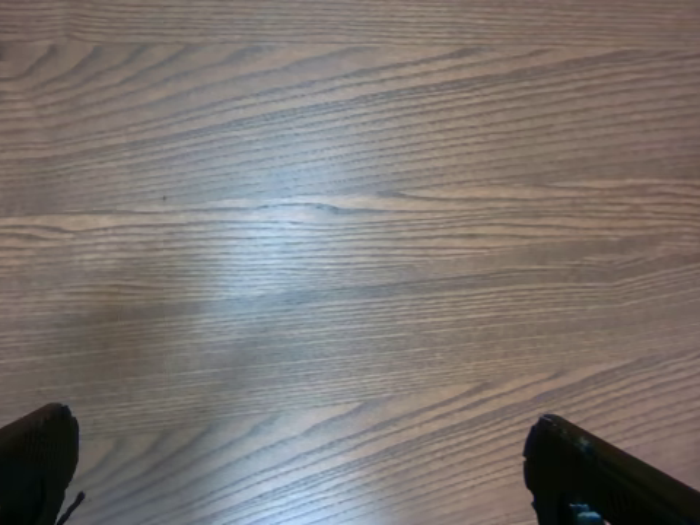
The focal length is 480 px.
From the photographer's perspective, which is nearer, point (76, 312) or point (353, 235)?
point (76, 312)

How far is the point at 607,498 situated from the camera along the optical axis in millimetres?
75

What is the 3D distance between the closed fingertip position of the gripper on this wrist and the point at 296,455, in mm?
289

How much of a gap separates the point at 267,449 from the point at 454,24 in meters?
0.380

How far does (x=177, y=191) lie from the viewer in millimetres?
339

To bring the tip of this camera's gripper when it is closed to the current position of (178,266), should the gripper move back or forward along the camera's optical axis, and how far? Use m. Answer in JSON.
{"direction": "forward", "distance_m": 0.243}

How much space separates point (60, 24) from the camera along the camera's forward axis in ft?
1.043

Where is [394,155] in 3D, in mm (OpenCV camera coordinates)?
(35, -87, 391)

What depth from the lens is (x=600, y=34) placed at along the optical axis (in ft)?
1.492

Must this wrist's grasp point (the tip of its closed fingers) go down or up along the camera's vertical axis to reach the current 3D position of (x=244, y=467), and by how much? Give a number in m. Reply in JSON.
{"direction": "down", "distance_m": 0.119}

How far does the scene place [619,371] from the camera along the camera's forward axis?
0.448m

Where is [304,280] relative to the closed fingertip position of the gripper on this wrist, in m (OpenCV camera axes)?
(-0.026, -0.020, 0.270)

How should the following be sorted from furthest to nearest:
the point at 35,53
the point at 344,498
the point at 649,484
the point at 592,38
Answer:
the point at 592,38, the point at 344,498, the point at 35,53, the point at 649,484

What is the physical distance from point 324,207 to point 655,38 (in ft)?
1.198

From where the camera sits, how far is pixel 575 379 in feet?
1.424

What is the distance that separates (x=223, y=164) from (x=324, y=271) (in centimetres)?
11.2

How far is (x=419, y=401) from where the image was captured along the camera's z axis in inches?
15.36

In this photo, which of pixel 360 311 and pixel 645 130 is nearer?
pixel 360 311

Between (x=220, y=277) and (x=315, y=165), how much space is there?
4.49 inches

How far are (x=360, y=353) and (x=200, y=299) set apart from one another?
13.1 cm

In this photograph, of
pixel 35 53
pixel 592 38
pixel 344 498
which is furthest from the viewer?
pixel 592 38

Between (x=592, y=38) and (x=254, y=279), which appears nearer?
(x=254, y=279)

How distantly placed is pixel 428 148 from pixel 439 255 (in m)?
0.090

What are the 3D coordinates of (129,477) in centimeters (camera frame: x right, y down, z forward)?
(-15.8, 15.4, 32.3)

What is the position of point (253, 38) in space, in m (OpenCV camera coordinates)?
(-0.075, -0.173, 0.359)

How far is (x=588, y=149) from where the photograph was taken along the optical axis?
446mm

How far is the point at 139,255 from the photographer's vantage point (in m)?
0.329
